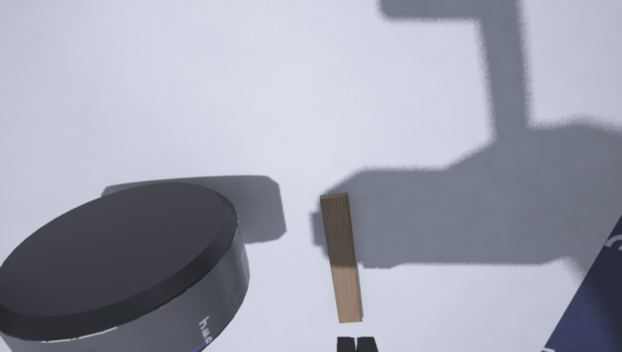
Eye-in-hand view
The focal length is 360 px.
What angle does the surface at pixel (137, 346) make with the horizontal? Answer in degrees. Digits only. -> 24
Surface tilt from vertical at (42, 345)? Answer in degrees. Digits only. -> 84
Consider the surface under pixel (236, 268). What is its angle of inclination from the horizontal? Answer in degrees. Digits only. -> 83
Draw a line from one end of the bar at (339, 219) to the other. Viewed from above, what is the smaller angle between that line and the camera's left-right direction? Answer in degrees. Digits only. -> 82
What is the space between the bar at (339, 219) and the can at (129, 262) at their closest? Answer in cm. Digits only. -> 4.0
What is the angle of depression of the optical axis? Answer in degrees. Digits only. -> 62
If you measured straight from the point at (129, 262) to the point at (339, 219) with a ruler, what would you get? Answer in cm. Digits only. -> 9.3
